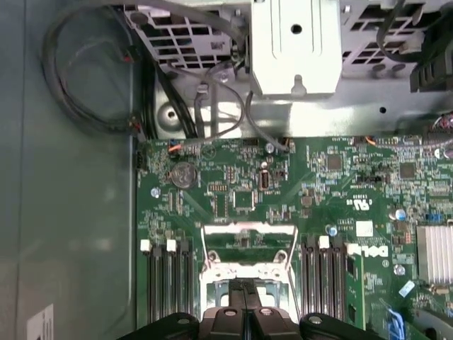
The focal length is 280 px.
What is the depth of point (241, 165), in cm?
23.0
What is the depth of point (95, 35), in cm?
16.8
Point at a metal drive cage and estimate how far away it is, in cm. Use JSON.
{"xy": [294, 46], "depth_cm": 15.0}
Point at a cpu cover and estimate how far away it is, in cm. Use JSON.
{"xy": [248, 227], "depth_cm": 22.6}
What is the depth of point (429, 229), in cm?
21.3
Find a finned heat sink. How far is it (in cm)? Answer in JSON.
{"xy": [436, 251], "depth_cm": 21.1}
